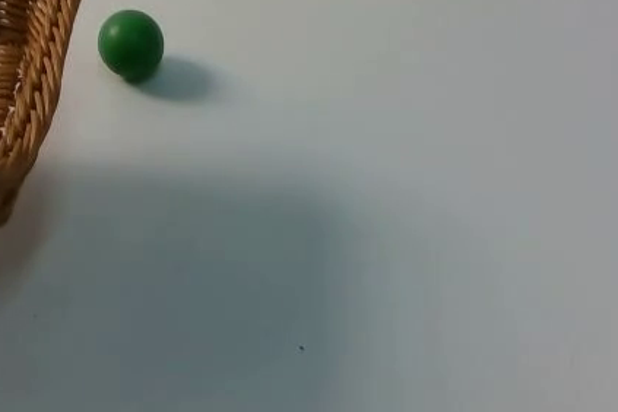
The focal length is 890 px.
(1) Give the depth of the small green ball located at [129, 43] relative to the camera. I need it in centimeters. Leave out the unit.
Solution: 56.8
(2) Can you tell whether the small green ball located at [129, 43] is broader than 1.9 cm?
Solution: Yep.
